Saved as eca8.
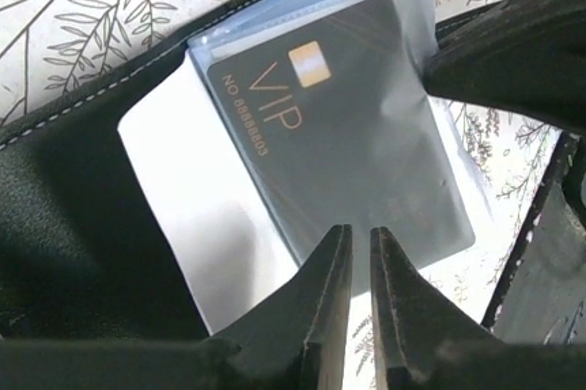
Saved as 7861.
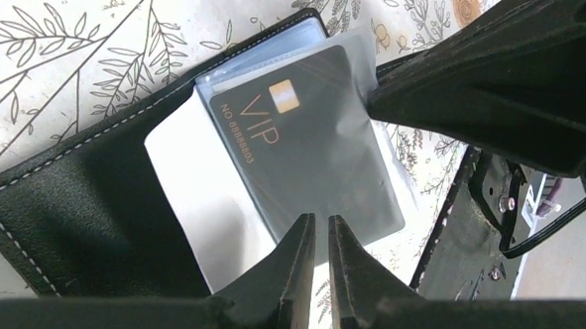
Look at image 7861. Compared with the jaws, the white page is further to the left in the image.
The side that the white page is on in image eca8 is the left.
